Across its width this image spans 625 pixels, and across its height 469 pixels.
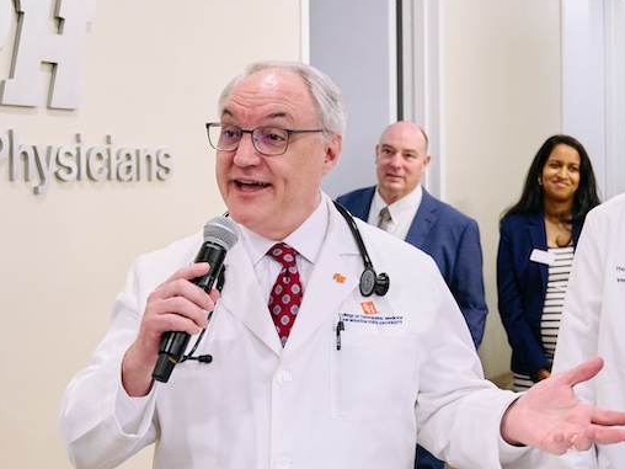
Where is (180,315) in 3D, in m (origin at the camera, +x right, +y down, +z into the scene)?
(-0.19, 0.12, 1.64)

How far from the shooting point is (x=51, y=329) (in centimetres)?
290

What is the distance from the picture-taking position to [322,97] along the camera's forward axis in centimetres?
206

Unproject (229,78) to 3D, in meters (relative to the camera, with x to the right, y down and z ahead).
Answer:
(-0.26, -0.50, 3.57)

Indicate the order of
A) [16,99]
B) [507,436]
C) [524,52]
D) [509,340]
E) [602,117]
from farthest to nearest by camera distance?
[602,117]
[524,52]
[509,340]
[16,99]
[507,436]

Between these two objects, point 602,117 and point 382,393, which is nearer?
point 382,393

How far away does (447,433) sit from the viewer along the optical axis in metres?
2.05

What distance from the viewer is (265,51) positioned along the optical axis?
3.79 meters

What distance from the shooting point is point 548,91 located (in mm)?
6316

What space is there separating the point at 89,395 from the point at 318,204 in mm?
597

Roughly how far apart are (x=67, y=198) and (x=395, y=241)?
107 centimetres

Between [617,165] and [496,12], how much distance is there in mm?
2401

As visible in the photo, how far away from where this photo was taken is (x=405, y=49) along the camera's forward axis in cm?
501

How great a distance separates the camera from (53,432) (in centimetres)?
291

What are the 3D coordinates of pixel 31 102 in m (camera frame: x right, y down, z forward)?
(-0.71, -0.33, 2.81)

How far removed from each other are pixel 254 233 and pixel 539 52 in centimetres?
438

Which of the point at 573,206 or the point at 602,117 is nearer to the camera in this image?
the point at 573,206

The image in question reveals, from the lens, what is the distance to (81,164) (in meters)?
2.99

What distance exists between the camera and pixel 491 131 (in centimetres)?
560

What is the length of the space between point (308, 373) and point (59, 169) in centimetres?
121

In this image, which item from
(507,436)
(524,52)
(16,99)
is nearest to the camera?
(507,436)

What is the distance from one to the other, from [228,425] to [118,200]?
1321 millimetres

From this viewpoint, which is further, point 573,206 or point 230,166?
point 573,206
